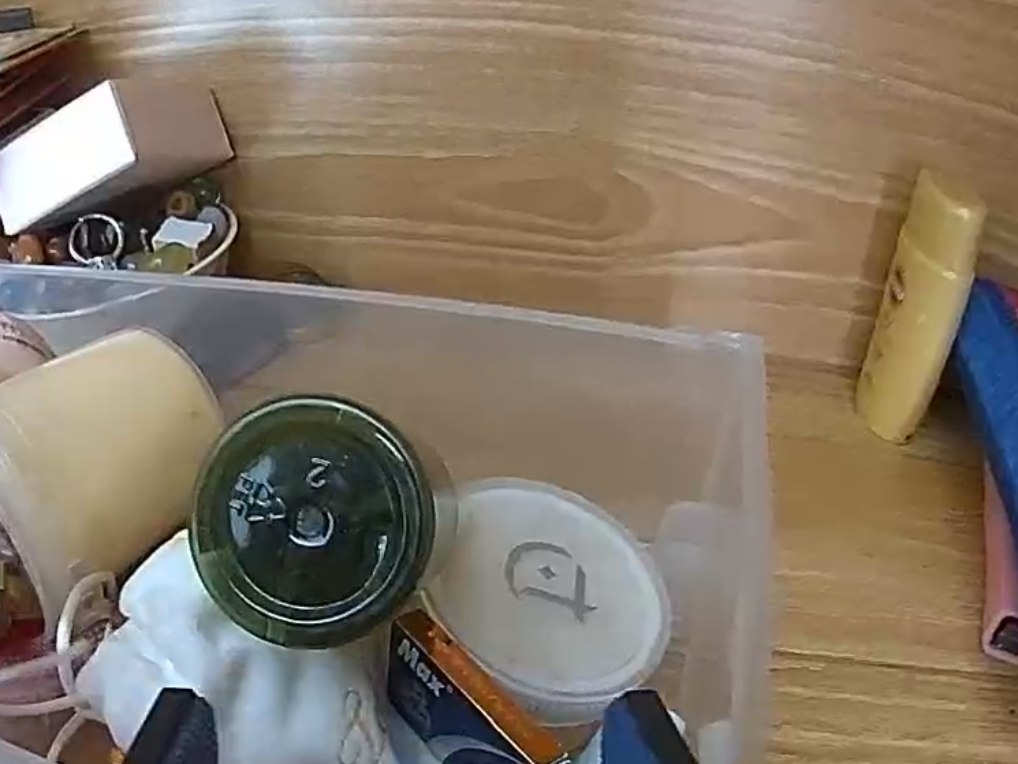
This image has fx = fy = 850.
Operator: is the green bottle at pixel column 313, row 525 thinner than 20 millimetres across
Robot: no
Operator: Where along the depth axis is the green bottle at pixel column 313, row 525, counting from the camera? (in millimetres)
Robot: 132 millimetres
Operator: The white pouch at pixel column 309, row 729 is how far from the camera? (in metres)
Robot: 0.152 metres
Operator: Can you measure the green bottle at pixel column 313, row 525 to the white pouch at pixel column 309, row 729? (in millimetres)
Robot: 44 millimetres
